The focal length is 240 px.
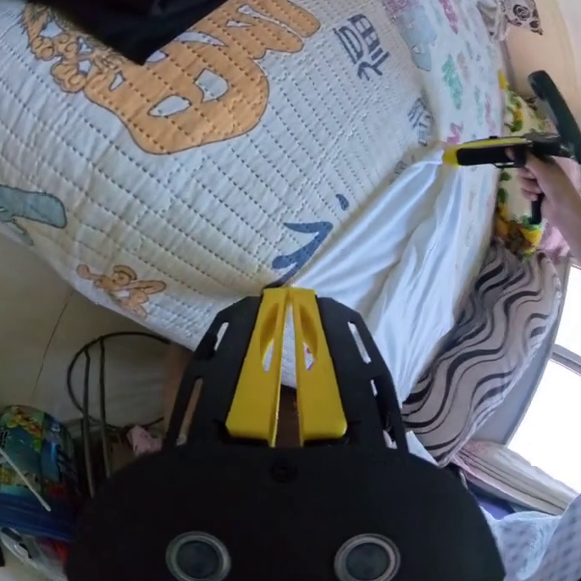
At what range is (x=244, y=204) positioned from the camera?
171mm

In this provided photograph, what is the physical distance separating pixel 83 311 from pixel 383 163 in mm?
850

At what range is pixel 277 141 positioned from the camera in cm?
16.8

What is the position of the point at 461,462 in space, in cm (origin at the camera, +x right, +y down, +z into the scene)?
(86.7, 88.5, 82.6)

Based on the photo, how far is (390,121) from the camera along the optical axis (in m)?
0.234

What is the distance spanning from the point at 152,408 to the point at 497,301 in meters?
1.580

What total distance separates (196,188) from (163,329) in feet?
0.425

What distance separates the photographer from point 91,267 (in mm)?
137

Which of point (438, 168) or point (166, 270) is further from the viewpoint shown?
point (438, 168)

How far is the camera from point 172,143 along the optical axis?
121 millimetres

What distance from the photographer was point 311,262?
9.23 inches

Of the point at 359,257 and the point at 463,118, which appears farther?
the point at 463,118

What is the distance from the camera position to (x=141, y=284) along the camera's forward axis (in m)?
0.161

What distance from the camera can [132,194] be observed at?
12.2 centimetres

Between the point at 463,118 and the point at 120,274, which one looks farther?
the point at 463,118

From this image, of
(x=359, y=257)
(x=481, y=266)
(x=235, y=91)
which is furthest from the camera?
(x=481, y=266)

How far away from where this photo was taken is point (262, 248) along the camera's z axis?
196 millimetres

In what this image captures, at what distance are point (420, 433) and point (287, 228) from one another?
3.103 ft

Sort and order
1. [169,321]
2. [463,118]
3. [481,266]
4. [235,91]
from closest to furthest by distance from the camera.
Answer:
[235,91], [169,321], [463,118], [481,266]

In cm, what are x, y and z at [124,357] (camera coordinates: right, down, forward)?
(-54.4, 22.3, 64.7)

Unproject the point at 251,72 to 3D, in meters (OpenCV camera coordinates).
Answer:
(-0.029, -0.162, 0.129)

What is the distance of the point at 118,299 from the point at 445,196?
535 millimetres

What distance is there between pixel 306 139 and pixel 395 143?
0.153 m
